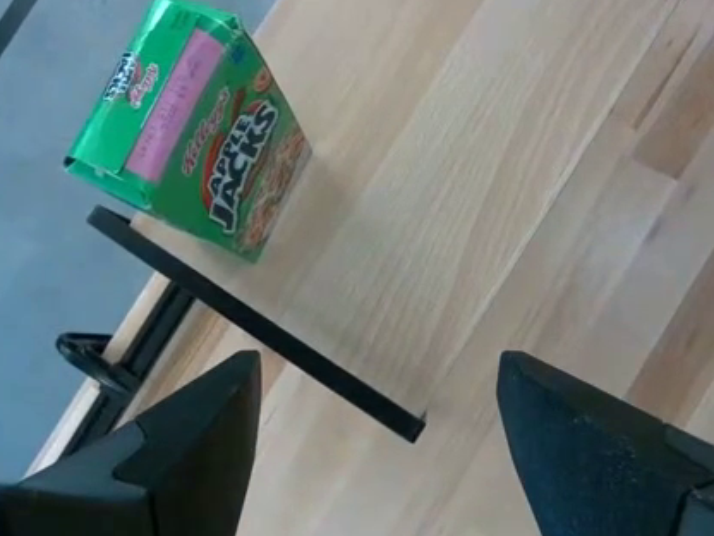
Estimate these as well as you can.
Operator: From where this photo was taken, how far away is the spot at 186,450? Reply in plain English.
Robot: The spot at 186,450 has a depth from the camera of 65 mm.
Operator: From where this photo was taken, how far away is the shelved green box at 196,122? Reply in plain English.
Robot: The shelved green box at 196,122 has a depth from the camera of 197 mm.
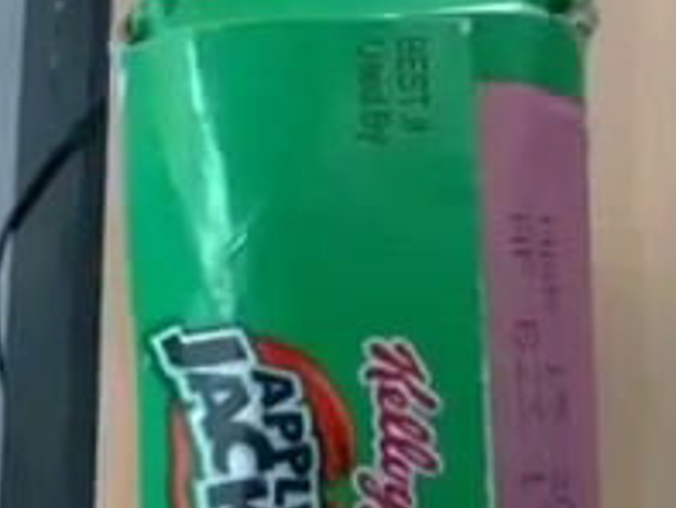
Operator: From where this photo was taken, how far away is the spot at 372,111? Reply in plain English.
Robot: The spot at 372,111 has a depth from the camera of 79 mm.
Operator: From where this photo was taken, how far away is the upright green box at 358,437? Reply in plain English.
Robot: The upright green box at 358,437 has a depth from the camera of 77 mm.
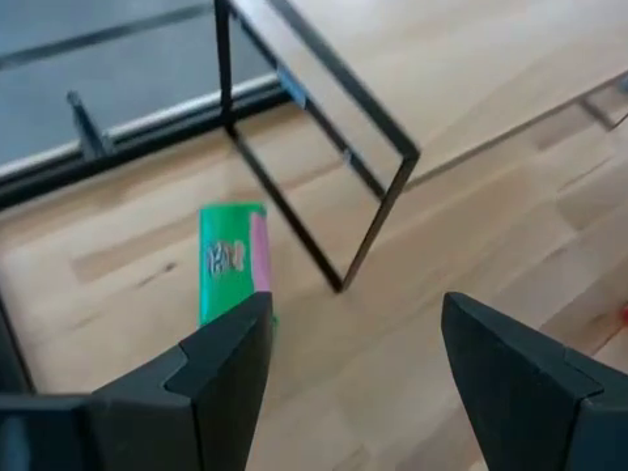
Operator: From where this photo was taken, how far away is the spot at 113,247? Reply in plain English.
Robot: The spot at 113,247 has a depth from the camera of 352 mm.
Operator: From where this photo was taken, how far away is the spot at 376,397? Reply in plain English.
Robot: The spot at 376,397 has a depth from the camera of 318 mm.
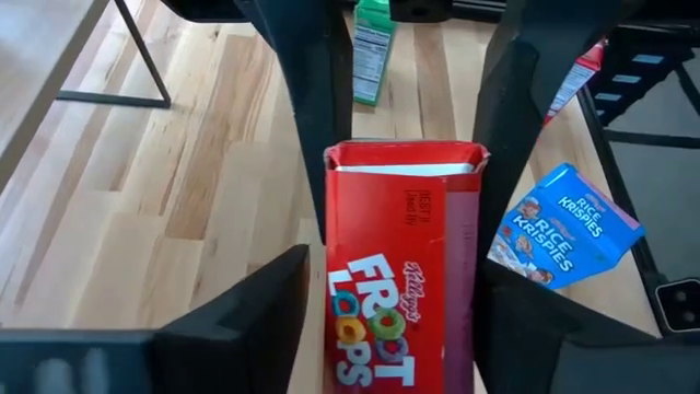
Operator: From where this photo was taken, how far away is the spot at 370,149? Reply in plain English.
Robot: The spot at 370,149 has a depth from the camera of 79 mm.
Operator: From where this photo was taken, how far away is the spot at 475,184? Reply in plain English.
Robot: The spot at 475,184 has a depth from the camera of 77 mm.
